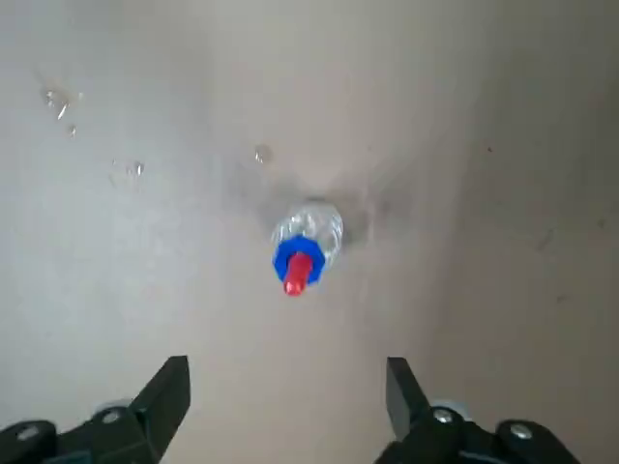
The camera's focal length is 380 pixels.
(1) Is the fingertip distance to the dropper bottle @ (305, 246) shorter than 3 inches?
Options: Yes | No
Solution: No
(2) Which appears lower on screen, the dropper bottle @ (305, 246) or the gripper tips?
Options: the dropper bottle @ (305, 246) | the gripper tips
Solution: the gripper tips
